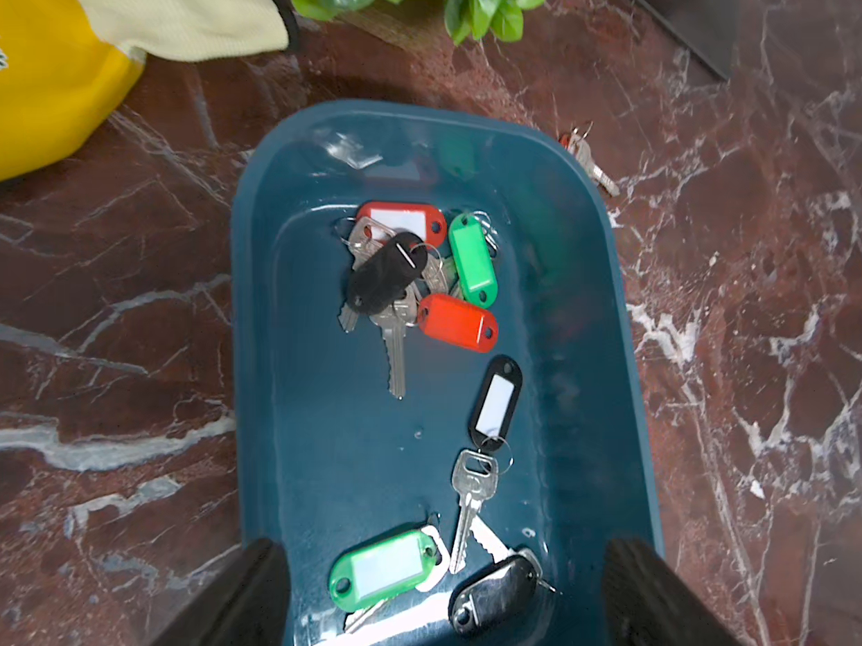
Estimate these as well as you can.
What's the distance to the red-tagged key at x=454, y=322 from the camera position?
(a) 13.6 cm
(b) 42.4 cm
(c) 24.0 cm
(c)
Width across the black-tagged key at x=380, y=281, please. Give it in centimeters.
2.3 cm
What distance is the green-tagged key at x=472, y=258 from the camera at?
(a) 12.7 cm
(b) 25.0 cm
(b)
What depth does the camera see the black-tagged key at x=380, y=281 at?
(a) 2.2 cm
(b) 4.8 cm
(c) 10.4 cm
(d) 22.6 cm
(d)
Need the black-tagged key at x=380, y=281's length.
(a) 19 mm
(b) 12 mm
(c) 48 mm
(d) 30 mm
(c)
